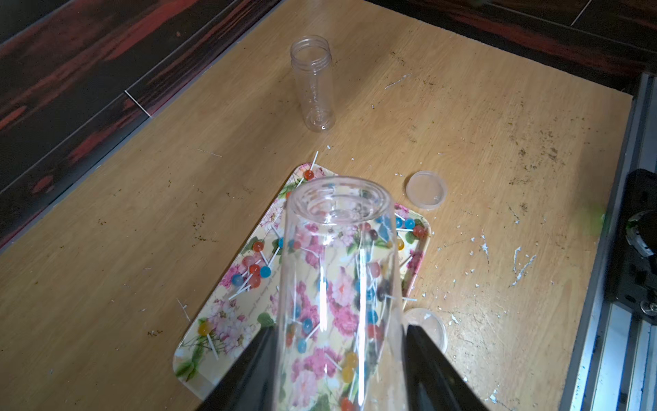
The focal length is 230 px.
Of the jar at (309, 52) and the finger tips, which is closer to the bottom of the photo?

the finger tips

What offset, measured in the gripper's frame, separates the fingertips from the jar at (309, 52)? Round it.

1 in left; 5 in up; 11 in forward

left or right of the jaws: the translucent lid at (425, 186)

right

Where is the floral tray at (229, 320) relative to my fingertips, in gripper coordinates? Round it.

5 in left; 6 in down; 5 in forward

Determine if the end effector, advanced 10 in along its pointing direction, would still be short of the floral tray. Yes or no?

no

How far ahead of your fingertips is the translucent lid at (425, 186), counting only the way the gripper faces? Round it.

10 in

